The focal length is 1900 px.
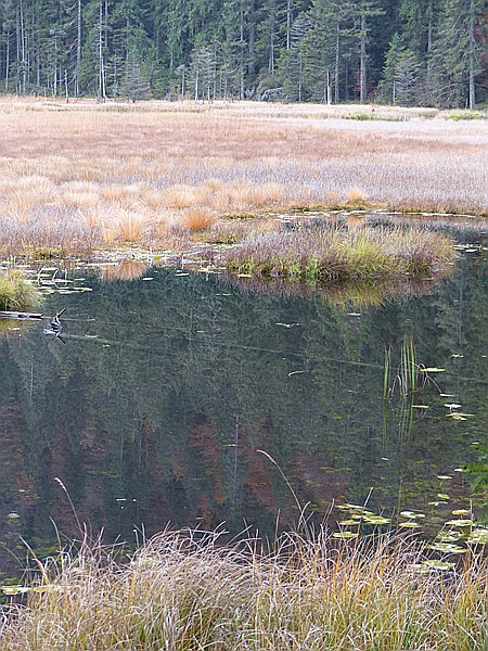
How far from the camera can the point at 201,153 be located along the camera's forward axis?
56.0 m

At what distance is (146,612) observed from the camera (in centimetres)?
744

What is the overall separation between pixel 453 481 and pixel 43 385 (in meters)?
5.19

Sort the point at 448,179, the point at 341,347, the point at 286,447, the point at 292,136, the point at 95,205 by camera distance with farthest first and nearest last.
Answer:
1. the point at 292,136
2. the point at 448,179
3. the point at 95,205
4. the point at 341,347
5. the point at 286,447

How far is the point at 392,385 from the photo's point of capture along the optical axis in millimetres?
16959

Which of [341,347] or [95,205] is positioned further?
[95,205]

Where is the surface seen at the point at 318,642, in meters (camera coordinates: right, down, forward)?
(0.29, 1.23, 7.34)

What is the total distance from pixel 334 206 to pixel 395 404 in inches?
962

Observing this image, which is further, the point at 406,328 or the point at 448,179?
the point at 448,179

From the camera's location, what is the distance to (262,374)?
1772 cm

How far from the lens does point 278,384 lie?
672 inches

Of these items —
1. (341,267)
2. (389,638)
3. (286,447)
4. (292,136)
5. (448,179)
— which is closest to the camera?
(389,638)

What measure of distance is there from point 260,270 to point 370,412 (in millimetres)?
12072

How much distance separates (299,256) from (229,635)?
1993 cm

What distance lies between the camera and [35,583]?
979cm

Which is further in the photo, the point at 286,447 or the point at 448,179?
the point at 448,179

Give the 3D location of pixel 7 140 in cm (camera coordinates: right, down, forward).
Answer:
(-765, -597, 6124)

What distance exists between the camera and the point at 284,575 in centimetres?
907

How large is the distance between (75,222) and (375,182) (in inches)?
528

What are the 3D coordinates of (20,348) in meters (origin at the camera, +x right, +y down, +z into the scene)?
(-2.24, 0.23, 18.96)

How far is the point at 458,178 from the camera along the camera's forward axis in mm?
43870

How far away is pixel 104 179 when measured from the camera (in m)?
42.4

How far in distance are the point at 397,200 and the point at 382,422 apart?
2538cm
